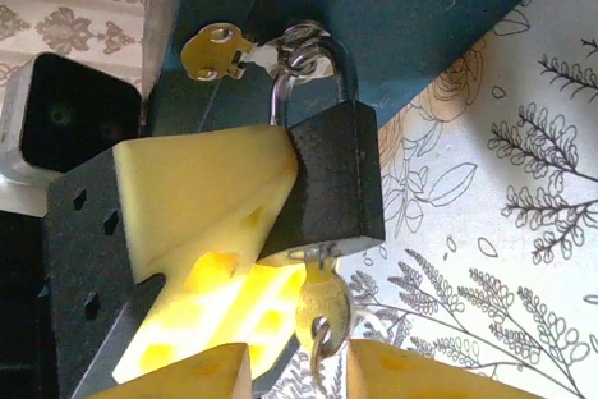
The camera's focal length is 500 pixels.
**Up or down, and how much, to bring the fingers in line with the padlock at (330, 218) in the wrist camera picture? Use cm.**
up by 2.5 cm

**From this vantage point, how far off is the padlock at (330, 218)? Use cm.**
9.4 cm

